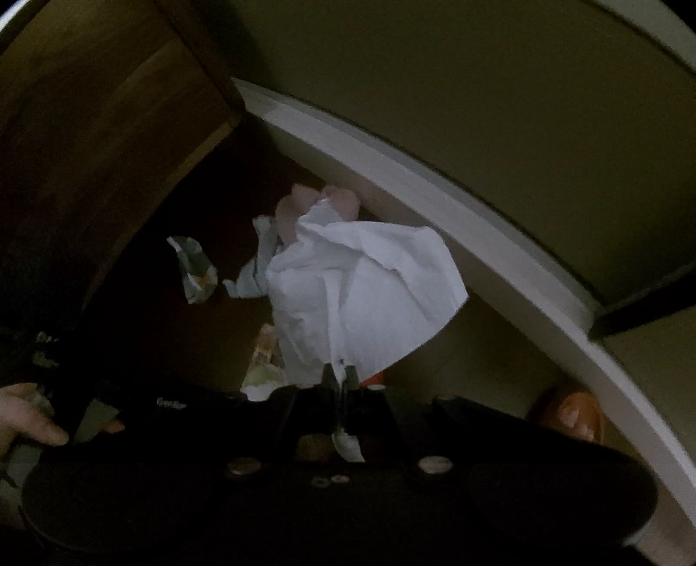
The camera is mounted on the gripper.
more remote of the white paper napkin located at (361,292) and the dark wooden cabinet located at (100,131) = dark wooden cabinet
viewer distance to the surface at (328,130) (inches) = 14.7
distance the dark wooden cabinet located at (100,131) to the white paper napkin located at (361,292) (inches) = 13.6
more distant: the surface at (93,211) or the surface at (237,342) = surface at (237,342)
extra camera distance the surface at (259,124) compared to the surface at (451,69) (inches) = 9.7
